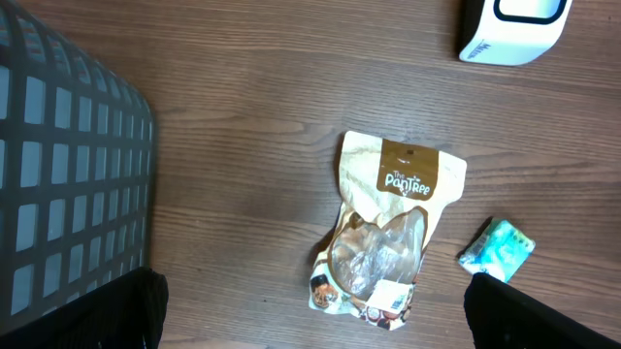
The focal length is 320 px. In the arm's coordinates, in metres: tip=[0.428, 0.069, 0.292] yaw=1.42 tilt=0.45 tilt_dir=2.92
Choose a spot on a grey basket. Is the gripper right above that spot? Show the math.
Grey basket: pixel (79, 126)
Spot straight below the gripper: (303, 200)
Offset right in the picture ≈ -0.162 m
Offset up in the picture ≈ 0.066 m
Picture right, in the arm's axes = (cos(yaw), sin(yaw)) = (cos(1.42), sin(1.42)) = (0.150, 0.989)
Picture up, in the arm's axes = (-sin(yaw), cos(yaw)) = (-0.989, 0.150)
Move = offset right · picture right + offset up · picture up = -0.162 · (0.150, 0.989) + 0.066 · (-0.989, 0.150) = (-0.090, -0.150) m
Goal = tip + move = (0.428, 0.069) + (-0.090, -0.150) = (0.338, -0.081) m
Distance to move = √((-0.090)² + (-0.150)²) = 0.175 m
Lined up (within 0.02 m)? 0.175 ≥ 0.02, so no
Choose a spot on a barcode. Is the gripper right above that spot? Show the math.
Barcode: pixel (398, 301)
Spot straight below the gripper: (303, 200)
Offset right in the picture ≈ 0.113 m
Offset up in the picture ≈ -0.118 m
Picture right, in the arm's axes = (cos(yaw), sin(yaw)) = (cos(1.42), sin(1.42)) = (0.150, 0.989)
Picture up, in the arm's axes = (-sin(yaw), cos(yaw)) = (-0.989, 0.150)
Move = offset right · picture right + offset up · picture up = 0.113 · (0.150, 0.989) + (-0.118) · (-0.989, 0.150) = (0.134, 0.094) m
Goal = tip + move = (0.428, 0.069) + (0.134, 0.094) = (0.562, 0.163) m
Distance to move = √(0.134² + 0.094²) = 0.164 m
Lined up (within 0.02 m)? 0.164 ≥ 0.02, so no
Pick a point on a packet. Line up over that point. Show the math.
Packet: pixel (400, 178)
Spot straight below the gripper: (303, 200)
Offset right in the picture ≈ 0.108 m
Offset up in the picture ≈ 0.028 m
Picture right, in the arm's axes = (cos(yaw), sin(yaw)) = (cos(1.42), sin(1.42)) = (0.150, 0.989)
Picture up, in the arm's axes = (-sin(yaw), cos(yaw)) = (-0.989, 0.150)
Move = offset right · picture right + offset up · picture up = 0.108 · (0.150, 0.989) + 0.028 · (-0.989, 0.150) = (-0.011, 0.111) m
Goal = tip + move = (0.428, 0.069) + (-0.011, 0.111) = (0.417, 0.180) m
Distance to move = √((-0.011)² + 0.111²) = 0.112 m
Lined up before moving (within 0.02 m)? 0.112 ≥ 0.02, so no
